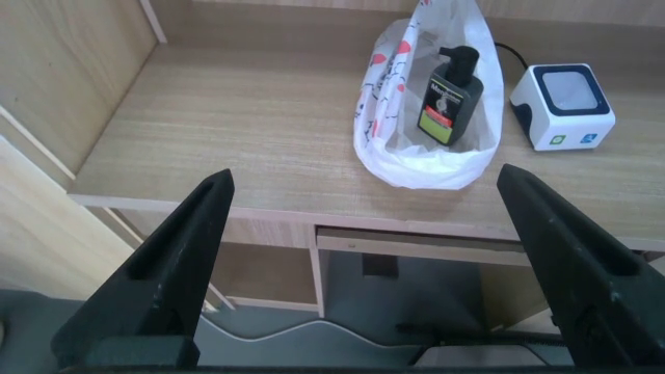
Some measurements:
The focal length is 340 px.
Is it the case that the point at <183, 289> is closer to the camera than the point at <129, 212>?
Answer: Yes
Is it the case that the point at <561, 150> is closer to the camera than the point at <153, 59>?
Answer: Yes
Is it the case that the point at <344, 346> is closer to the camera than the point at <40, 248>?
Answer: No
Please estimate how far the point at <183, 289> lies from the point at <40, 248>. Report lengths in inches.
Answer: Looks like 29.1in.
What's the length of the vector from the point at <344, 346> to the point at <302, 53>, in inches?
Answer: About 30.1in, straight-line.
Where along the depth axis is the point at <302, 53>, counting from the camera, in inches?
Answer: It's 23.0in away.
